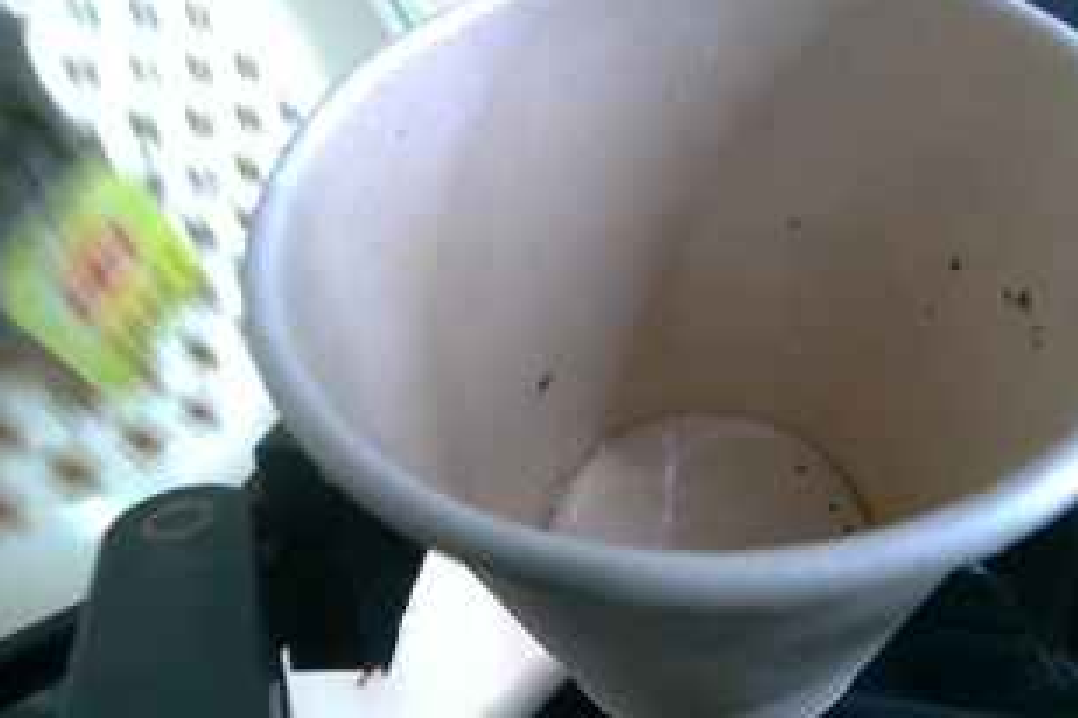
How much jaw opening does the yellow tea-bag tag require?
approx. 2.8 centimeters
What's the distance from my viewpoint to the yellow tea-bag tag?
approx. 12.1 centimeters
